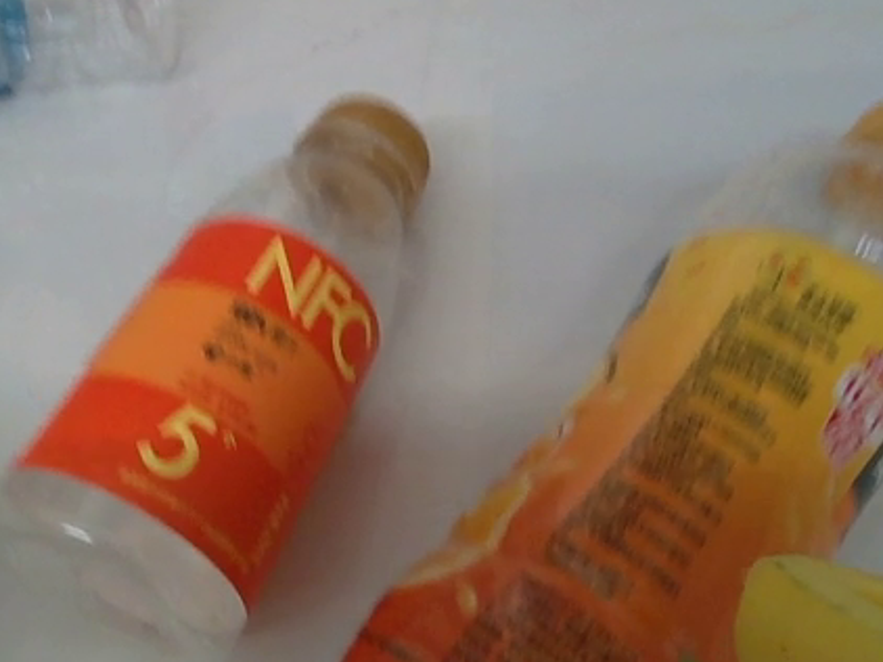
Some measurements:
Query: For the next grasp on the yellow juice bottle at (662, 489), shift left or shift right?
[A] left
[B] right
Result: B
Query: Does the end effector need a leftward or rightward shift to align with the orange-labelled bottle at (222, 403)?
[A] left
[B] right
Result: A
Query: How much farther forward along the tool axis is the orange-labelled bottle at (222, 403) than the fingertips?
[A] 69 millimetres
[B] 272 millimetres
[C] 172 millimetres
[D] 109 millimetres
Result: A
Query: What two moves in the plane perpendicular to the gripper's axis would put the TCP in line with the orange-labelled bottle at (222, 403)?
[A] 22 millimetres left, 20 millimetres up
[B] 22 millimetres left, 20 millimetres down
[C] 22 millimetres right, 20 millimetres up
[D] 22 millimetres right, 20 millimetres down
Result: B
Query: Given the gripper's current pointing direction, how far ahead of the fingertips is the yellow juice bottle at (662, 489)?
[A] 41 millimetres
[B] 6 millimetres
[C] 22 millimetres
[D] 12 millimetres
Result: A
